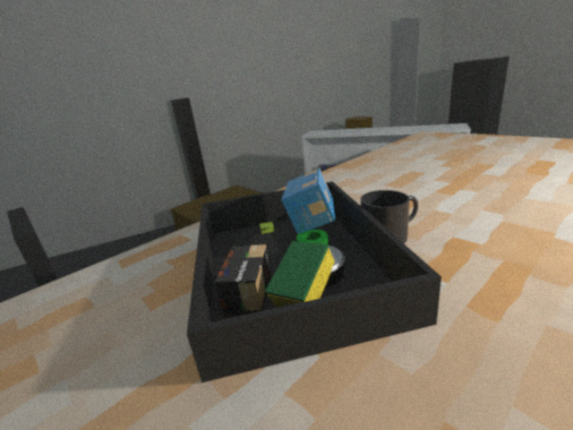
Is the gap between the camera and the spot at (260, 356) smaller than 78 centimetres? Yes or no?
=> Yes
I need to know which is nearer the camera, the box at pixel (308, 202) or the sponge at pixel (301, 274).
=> The sponge
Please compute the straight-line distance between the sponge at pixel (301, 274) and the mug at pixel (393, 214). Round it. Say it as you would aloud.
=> Twenty-three centimetres
